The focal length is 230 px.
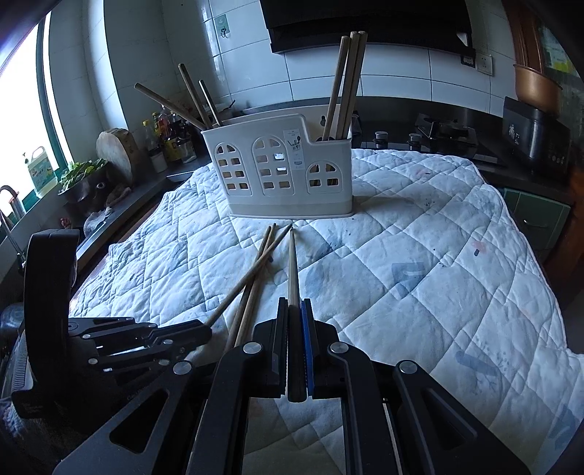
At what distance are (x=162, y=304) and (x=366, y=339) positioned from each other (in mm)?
223

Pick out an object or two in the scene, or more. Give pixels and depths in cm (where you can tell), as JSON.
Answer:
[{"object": "cutting board", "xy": [117, 150], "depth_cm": 62.7}, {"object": "dark appliance", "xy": [533, 135]}, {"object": "stove", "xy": [445, 132], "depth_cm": 55.0}]

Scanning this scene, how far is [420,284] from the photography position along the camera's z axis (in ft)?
0.63

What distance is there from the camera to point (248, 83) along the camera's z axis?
0.88 metres

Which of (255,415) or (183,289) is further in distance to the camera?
(183,289)

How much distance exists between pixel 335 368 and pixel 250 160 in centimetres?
25.5

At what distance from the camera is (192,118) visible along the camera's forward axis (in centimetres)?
23.4

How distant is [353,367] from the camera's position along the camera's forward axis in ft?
0.23

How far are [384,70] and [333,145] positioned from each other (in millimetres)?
859

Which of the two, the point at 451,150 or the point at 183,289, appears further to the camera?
the point at 451,150

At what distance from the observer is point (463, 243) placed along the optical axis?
0.22 meters

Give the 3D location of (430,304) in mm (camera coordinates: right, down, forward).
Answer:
(128, 51, 174)

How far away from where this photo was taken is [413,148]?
54.3cm

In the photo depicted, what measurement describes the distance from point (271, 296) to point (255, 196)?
0.499 feet

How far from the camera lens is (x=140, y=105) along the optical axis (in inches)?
29.09

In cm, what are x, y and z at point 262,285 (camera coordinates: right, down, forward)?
(-2.9, 3.8, 22.9)

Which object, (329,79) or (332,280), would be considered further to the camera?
(329,79)

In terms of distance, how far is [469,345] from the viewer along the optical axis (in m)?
0.13
